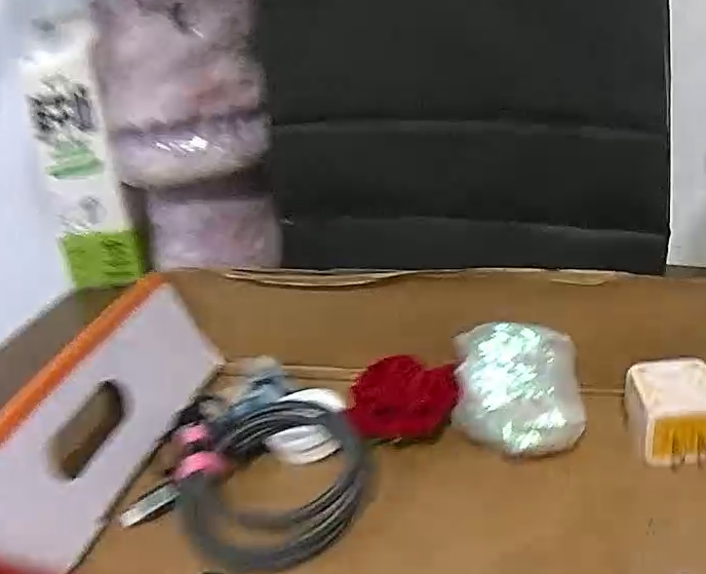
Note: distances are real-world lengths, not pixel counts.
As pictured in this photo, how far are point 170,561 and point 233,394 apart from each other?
0.12 m

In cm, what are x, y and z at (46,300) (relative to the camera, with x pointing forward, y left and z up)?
(83.5, 35.5, -0.6)

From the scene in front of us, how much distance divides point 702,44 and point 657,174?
13.5 centimetres

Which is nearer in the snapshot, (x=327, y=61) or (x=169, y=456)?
(x=169, y=456)

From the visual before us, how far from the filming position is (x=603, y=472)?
327mm

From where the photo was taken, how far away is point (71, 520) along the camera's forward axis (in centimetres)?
33.1

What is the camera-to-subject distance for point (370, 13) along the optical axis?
0.45 meters

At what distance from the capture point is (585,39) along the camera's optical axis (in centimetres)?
39.6

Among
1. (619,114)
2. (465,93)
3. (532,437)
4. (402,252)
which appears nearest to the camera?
(532,437)

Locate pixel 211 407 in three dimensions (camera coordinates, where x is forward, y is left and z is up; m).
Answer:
(0.417, 0.079, -0.065)

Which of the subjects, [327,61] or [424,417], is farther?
[327,61]

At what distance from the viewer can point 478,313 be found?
39.3 cm

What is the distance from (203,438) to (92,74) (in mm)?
335

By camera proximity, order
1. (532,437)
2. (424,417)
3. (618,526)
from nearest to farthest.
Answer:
(618,526) < (532,437) < (424,417)

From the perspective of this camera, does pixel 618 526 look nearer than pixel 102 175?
Yes

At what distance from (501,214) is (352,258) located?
0.11 m

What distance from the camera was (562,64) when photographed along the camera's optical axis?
40.9 centimetres

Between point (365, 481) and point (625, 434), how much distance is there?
12.8 cm

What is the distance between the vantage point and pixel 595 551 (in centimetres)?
28.6

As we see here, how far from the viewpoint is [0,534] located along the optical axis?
0.964 feet

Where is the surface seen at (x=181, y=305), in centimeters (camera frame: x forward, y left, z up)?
(44.9, 10.3, -0.9)

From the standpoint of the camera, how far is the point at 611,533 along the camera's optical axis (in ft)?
0.96

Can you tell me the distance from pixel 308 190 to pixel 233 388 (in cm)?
15.0
